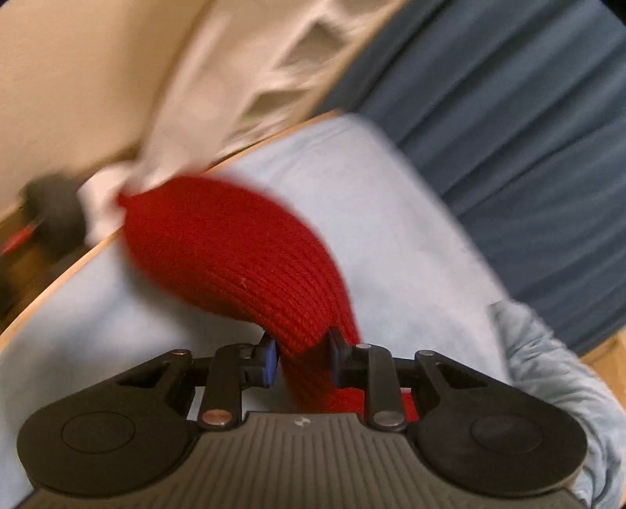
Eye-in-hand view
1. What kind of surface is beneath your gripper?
A pale blue, cloth-covered surface
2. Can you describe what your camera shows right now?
My black gripper is holding a red ribbed knit item that looks like a sock or hat, above a pale blue surface with a light wooden edge. Dark blue fabric hangs in folds on the right, and crumpled light blue cloth lies below it. At the upper left there is a cream wall and a white object with rectangular openings, with some blurry dark items beneath.
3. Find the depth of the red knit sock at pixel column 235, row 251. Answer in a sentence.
It's roughly 13.9 cm from the lens.
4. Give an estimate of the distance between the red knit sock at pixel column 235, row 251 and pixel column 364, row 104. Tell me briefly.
Roughly 105.3 cm.
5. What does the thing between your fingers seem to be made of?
Ribbed knit fabric
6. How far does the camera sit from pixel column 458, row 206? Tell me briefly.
Somewhere near 107.0 cm.
